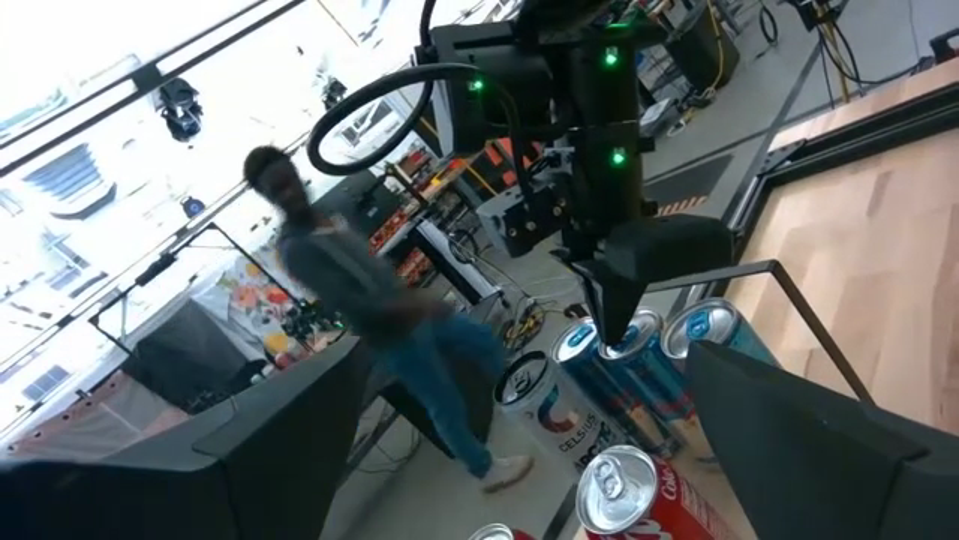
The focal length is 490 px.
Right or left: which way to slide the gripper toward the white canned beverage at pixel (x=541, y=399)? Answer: right
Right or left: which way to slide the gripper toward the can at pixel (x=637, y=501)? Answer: right
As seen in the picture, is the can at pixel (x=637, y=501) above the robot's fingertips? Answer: no
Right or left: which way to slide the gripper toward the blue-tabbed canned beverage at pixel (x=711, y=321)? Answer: right
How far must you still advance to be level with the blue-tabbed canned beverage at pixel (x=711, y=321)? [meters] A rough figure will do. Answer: about 0.18 m
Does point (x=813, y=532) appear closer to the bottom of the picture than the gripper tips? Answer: yes
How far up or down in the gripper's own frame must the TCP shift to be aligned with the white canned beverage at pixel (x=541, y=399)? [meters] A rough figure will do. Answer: 0.15 m down
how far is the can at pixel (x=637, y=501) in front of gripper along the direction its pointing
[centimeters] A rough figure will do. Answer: about 10 cm
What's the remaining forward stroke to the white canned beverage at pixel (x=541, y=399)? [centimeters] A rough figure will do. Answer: about 21 cm
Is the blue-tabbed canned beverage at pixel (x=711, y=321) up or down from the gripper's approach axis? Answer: down
